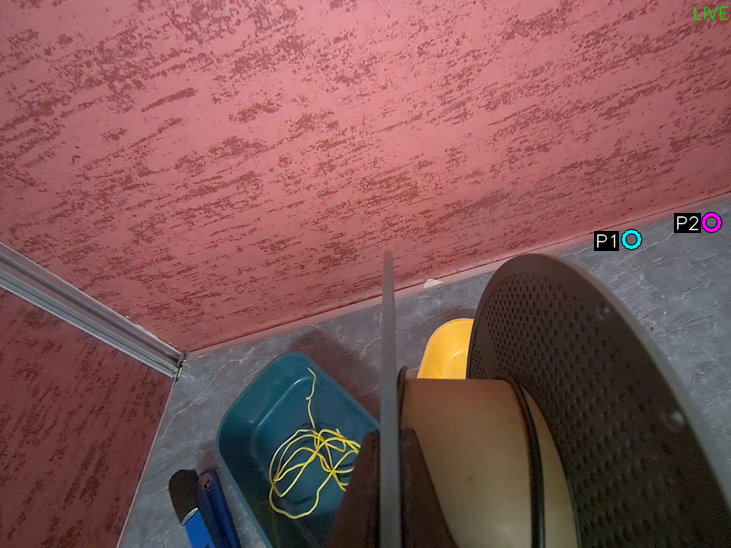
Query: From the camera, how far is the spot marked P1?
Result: 46 cm
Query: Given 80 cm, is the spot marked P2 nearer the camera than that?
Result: yes
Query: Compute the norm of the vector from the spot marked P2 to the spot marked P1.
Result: 11 cm
